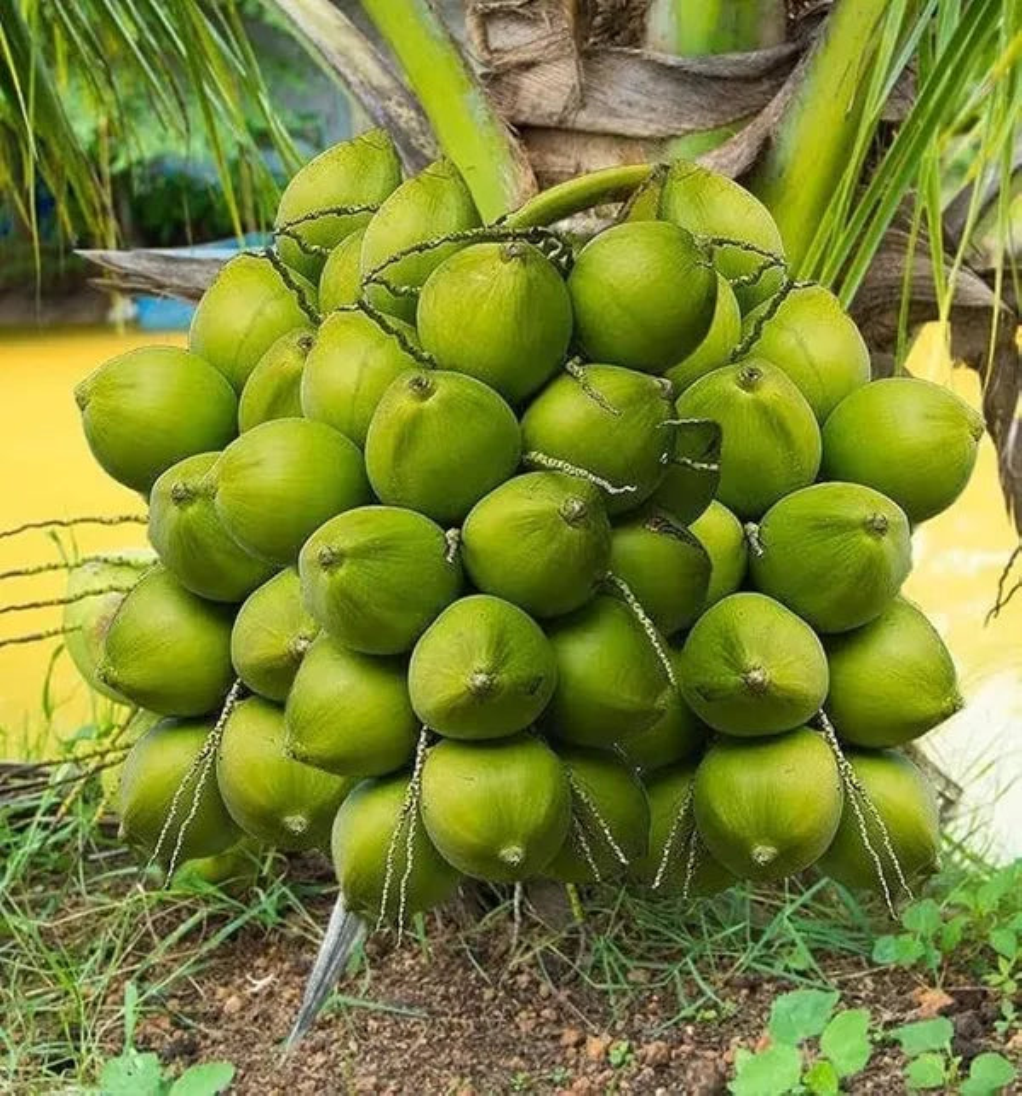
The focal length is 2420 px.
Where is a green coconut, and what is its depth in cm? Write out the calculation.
Pixel: (413, 227)
Opposite edges: (375, 304), (453, 166)
Size in the image = sqrt((453 - 375)^2 + (304 - 166)^2) = 159 px
True size: about 18.5 cm
Depth = focal length * true size / size in the image = 2420 * 18.5 / 159 = 281.6 cm
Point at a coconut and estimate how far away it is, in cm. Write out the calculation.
Pixel: (833, 554)
Opposite edges: (752, 563), (910, 546)
Size in the image = sqrt((910 - 752)^2 + (563 - 546)^2) = 159 px
True size: about 17.1 cm
Depth = focal length * true size / size in the image = 2420 * 17.1 / 159 = 260.3 cm
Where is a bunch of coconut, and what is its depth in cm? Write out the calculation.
Pixel: (527, 554)
Opposite edges: (97, 459), (929, 622)
Size in the image = sqrt((929 - 97)^2 + (622 - 459)^2) = 848 px
True size: about 90.9 cm
Depth = focal length * true size / size in the image = 2420 * 90.9 / 848 = 259.4 cm
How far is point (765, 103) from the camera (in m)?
3.488
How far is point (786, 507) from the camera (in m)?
2.630
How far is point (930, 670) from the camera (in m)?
2.618
